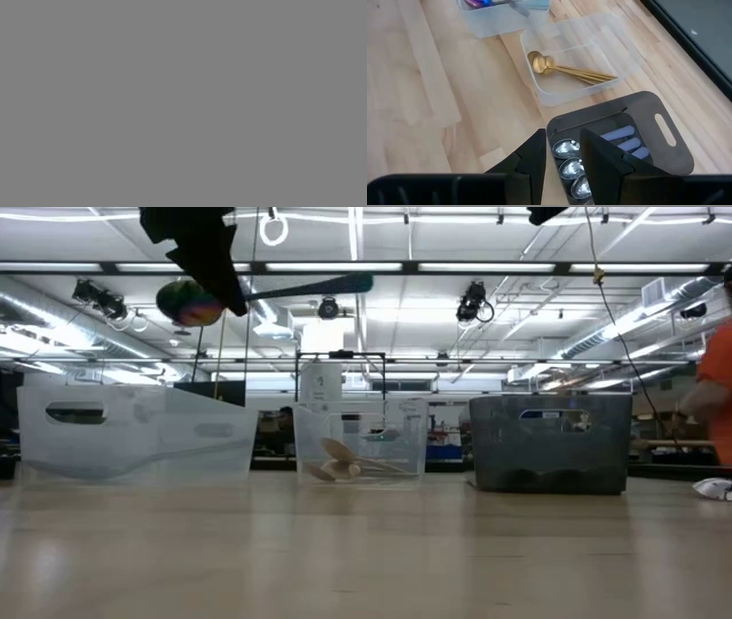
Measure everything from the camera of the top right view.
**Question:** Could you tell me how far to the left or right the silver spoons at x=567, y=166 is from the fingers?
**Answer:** 2.3 centimetres right

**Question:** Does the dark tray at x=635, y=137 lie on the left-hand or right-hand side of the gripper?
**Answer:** right

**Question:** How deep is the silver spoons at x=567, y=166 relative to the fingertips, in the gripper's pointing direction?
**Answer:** ~16.4 centimetres

